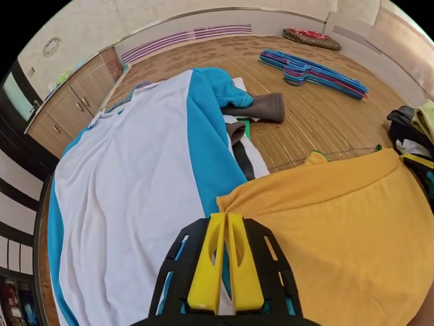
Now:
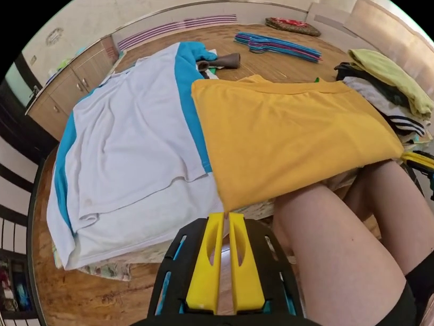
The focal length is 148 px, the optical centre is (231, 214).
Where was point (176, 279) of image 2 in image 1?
on the gripper
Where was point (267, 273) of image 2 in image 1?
on the gripper
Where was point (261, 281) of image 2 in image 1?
on the gripper
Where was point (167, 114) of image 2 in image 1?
hidden
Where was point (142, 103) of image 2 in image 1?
[141, 226]
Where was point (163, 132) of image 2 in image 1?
hidden
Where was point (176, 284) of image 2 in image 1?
on the gripper
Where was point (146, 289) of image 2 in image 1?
out of view
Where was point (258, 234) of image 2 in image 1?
on the gripper
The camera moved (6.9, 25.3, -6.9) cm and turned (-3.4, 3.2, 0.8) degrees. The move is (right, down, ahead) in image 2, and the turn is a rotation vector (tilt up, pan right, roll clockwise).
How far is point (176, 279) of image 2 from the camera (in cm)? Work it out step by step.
Same point in image 1: it moves with the camera, so can't triangulate
Estimated depth: about 7.0 cm
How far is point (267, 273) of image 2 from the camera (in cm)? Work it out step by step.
Same point in image 1: it moves with the camera, so can't triangulate
Estimated depth: about 7.5 cm
